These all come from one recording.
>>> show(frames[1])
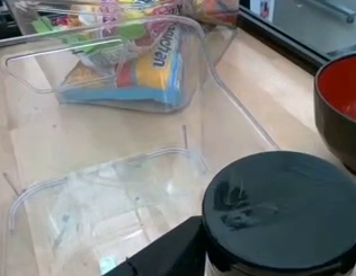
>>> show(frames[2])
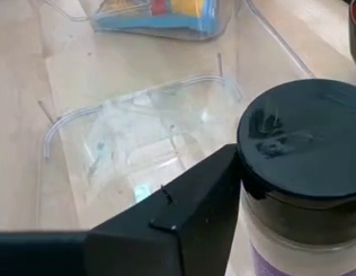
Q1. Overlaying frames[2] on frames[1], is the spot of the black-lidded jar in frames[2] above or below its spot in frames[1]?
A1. above

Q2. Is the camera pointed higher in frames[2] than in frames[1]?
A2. no

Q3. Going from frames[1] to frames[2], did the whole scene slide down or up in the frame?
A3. up

